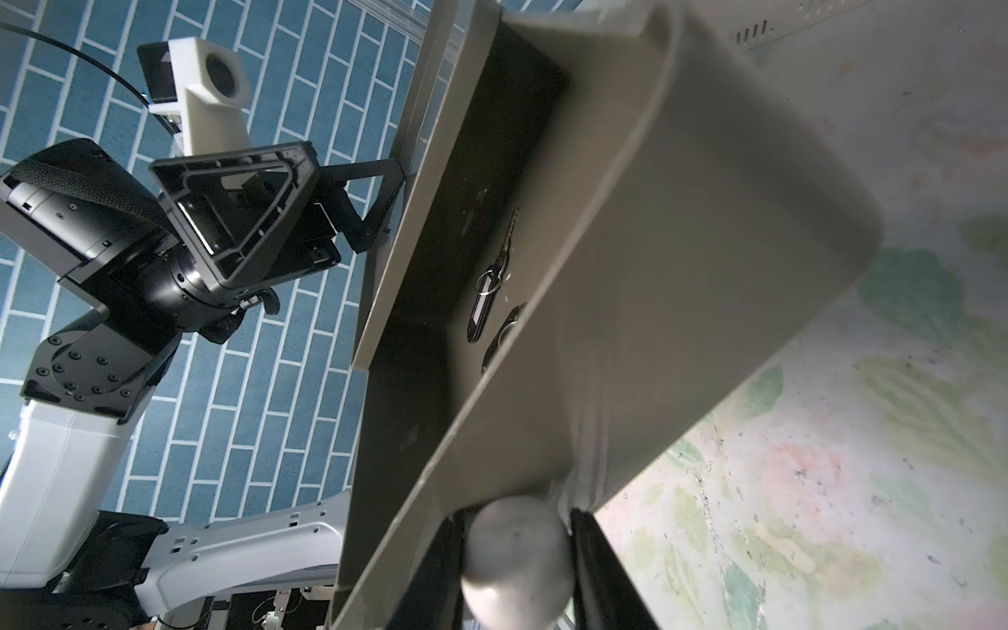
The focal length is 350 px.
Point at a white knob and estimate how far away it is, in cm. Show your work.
Pixel: (516, 563)
Endpoints: (463, 563), (571, 563)
Apparent size = 571 − 463 = 108 px
Real size ≈ 2.4 cm
Distance from the camera = focal length × real size / apparent size = 350 × 2.4 / 108 = 7.8 cm
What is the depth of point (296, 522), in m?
0.40
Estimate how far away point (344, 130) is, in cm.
66.8
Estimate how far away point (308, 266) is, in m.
0.26
